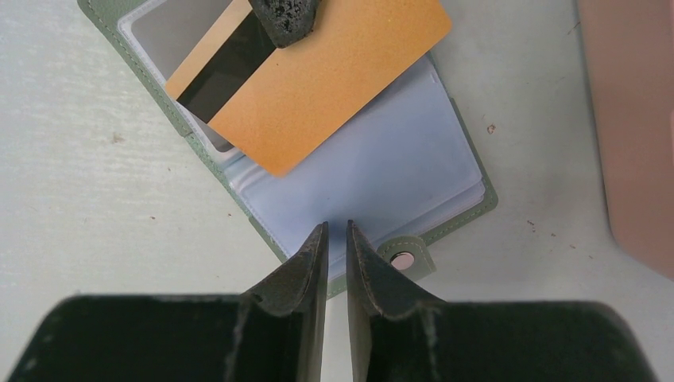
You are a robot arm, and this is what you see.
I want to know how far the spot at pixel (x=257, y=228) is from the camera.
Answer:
15.9 cm.
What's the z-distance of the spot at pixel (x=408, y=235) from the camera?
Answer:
15.3 cm.
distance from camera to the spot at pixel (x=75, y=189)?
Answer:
14.3 cm.
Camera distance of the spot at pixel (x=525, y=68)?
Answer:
15.0 cm.
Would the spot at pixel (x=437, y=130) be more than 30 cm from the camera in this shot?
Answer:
No.
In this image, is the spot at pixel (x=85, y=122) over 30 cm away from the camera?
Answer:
No.
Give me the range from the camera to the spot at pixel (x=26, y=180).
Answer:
14.0 cm.
